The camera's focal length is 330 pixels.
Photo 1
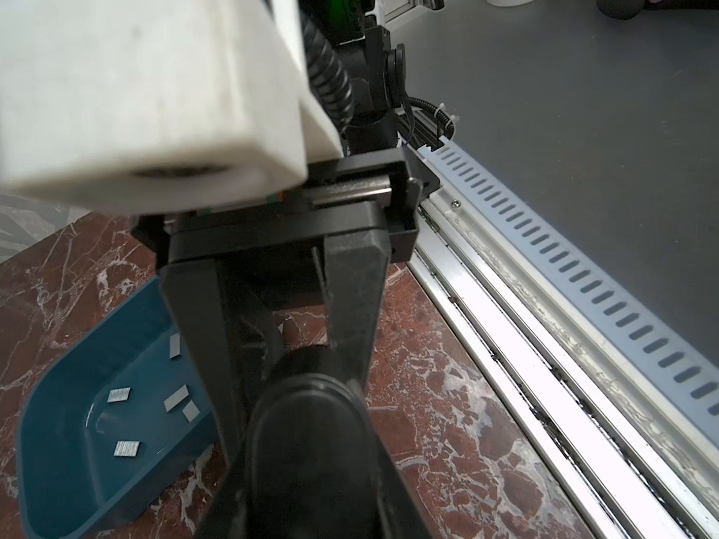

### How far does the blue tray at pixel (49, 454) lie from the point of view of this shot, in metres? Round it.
0.27 metres

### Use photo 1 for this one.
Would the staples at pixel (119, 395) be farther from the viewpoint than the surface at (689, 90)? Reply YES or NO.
NO

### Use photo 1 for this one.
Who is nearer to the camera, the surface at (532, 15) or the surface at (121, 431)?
The surface at (121, 431)

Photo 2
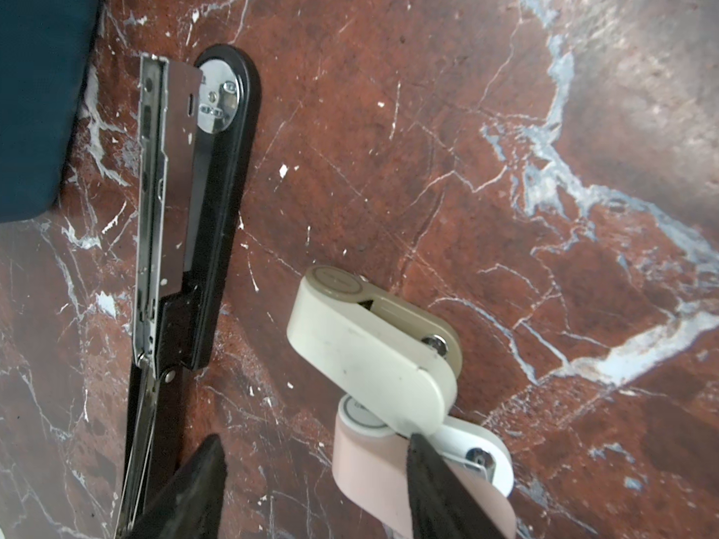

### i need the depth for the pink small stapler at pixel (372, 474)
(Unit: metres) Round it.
0.12 metres

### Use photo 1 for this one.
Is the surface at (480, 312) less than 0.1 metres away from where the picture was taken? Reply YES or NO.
NO

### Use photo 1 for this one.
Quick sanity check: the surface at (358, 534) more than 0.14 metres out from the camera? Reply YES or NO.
NO

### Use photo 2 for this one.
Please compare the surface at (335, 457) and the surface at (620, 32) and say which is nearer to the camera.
The surface at (620, 32)

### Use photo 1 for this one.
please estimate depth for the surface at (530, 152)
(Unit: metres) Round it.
0.40 metres

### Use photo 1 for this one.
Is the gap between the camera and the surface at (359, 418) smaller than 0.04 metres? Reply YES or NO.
NO

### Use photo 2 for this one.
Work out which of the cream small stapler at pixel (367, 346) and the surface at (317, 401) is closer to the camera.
The cream small stapler at pixel (367, 346)

